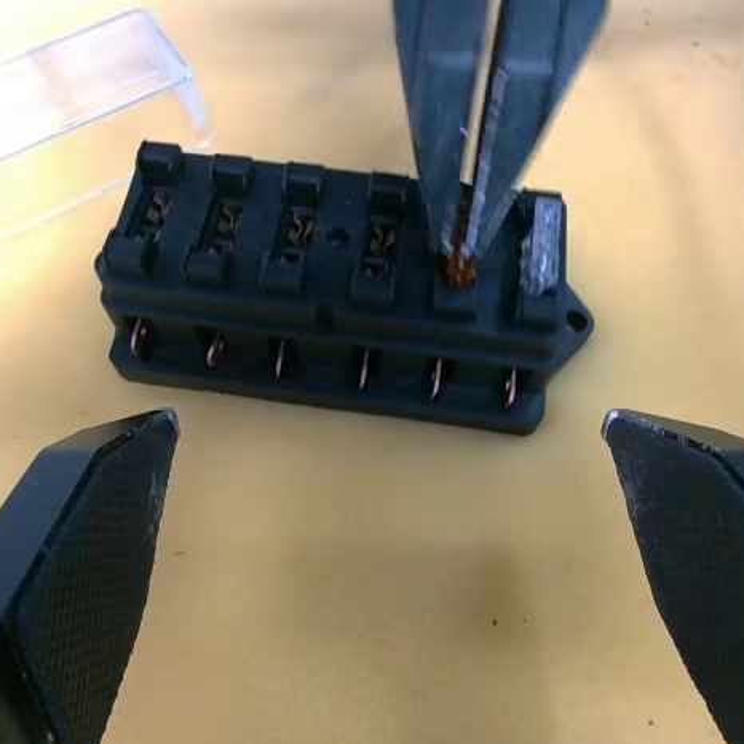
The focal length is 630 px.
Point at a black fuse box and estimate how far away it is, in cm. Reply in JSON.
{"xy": [270, 280], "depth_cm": 11.6}
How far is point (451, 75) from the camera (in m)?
0.096
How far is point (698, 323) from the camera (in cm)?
13.9
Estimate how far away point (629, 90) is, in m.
0.179
